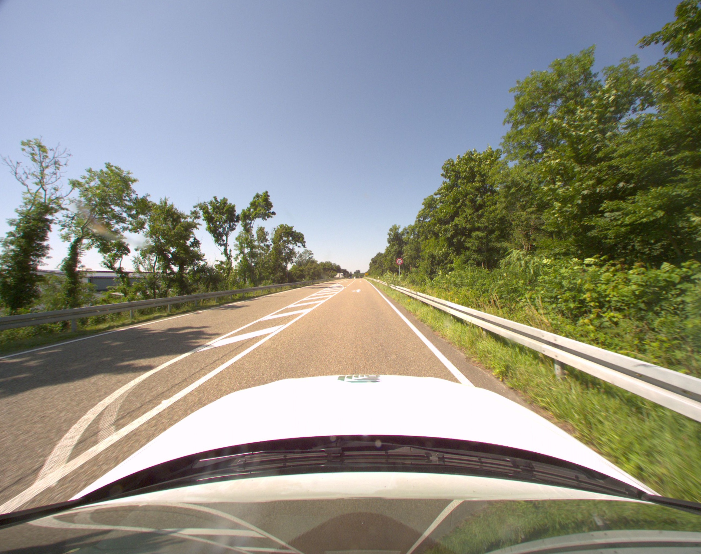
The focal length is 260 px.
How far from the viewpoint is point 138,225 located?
51.0 ft

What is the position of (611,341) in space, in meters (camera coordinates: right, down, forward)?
(4.73, 1.20, 4.85)

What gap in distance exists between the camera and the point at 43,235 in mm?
10688

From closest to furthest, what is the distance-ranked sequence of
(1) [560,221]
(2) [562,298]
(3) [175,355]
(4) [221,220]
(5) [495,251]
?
(3) [175,355] < (2) [562,298] < (1) [560,221] < (5) [495,251] < (4) [221,220]

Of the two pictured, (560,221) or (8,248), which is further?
(8,248)

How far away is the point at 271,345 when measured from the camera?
5815mm

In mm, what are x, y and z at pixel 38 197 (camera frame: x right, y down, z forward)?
(-12607, -3080, 10433)

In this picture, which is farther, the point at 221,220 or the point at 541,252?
the point at 221,220

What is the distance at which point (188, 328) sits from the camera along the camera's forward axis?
26.6 feet

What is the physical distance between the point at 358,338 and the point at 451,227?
1723cm

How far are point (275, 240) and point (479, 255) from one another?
120ft

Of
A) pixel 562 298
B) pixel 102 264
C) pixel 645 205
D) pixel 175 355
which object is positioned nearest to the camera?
pixel 175 355

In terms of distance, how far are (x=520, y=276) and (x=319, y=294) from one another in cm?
1567

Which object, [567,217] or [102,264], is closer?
[567,217]

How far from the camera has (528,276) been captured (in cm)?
877

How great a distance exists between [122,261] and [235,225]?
20.5 metres

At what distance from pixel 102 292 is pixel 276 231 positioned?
3150 cm

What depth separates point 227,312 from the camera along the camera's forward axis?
1180 centimetres

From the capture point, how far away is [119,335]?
7.35m

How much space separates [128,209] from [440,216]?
68.1 ft

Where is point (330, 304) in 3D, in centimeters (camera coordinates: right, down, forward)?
(-140, 156, 1448)

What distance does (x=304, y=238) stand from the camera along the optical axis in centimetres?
5470

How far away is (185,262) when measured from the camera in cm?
2038
